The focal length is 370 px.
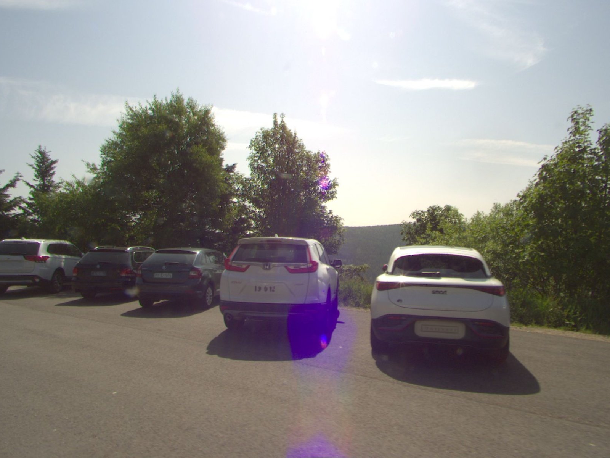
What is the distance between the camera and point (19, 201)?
28.0 m

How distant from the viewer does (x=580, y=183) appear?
9.30 m

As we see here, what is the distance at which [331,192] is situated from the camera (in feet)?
64.7

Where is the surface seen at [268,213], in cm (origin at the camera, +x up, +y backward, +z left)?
(81, -2013, 192)

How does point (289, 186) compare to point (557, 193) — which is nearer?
point (557, 193)

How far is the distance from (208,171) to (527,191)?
12.7 metres

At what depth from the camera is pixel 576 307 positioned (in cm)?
797

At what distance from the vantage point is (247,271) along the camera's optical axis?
602 centimetres

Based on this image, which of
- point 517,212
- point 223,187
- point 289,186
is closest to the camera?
point 517,212

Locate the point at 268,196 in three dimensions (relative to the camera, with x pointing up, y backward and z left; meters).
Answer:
(1.64, -19.71, 1.89)

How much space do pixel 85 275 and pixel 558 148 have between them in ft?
44.0

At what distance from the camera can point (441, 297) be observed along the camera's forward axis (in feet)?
15.1

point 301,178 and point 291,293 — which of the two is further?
point 301,178

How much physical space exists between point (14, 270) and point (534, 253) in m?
14.6

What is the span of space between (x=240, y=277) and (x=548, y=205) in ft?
27.0

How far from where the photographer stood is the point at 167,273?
8.79 meters

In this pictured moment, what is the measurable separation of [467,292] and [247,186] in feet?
52.0

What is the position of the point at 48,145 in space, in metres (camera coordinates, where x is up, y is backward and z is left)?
(6.02, -29.22, 19.38)

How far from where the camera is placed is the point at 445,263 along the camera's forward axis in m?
5.00

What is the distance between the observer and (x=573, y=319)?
7.87m

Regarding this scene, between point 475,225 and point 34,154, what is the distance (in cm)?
3065

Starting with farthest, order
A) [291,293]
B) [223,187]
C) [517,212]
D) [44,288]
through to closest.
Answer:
[223,187] → [44,288] → [517,212] → [291,293]

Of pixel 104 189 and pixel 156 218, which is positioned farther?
pixel 156 218
